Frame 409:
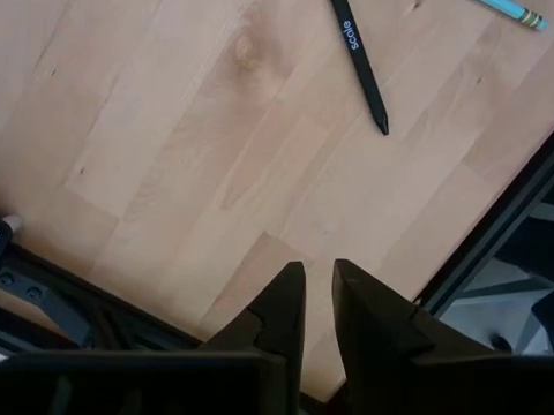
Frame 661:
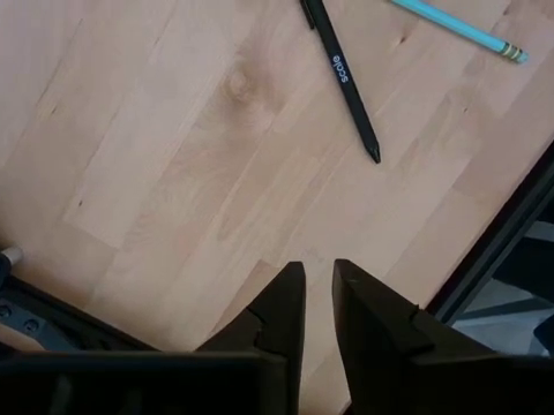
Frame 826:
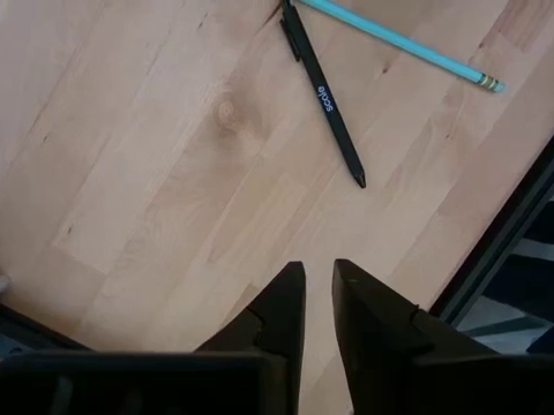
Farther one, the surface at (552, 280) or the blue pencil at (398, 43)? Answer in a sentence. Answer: Looking at the surface at (552, 280) and the blue pencil at (398, 43), the one further back is the surface at (552, 280).
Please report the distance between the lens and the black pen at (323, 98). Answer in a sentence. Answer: The black pen at (323, 98) lies at roughly 10.5 inches from the camera.
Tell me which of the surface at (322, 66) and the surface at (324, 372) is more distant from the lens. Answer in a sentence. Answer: As for the surface at (322, 66) and the surface at (324, 372), the farther away is the surface at (324, 372).
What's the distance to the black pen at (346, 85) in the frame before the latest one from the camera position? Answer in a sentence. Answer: In camera coordinates, the black pen at (346, 85) in the frame before the latest one has a depth of 10.3 inches.
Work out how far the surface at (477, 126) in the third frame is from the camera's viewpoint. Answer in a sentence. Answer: Measured from the camera, the surface at (477, 126) in the third frame is 11.4 inches away.
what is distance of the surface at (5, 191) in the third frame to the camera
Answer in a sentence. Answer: The scene depth at the surface at (5, 191) in the third frame is 10.3 inches.
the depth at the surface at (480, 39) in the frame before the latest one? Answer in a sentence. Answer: Seen from the camera, the surface at (480, 39) in the frame before the latest one lies at a depth of 10.4 inches.
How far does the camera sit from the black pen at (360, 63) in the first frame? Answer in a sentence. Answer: The black pen at (360, 63) in the first frame has a depth from the camera of 10.0 inches.
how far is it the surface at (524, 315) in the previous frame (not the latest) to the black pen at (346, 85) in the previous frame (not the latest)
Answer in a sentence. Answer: As the crow flies, the surface at (524, 315) in the previous frame (not the latest) to the black pen at (346, 85) in the previous frame (not the latest) is 42.7 inches.
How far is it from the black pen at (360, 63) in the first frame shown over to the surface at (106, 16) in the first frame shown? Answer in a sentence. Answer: As the crow flies, the black pen at (360, 63) in the first frame shown to the surface at (106, 16) in the first frame shown is 6.6 inches.
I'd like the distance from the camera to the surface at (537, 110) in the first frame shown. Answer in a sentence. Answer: Along the camera's viewing axis, the surface at (537, 110) in the first frame shown is 11.0 inches out.
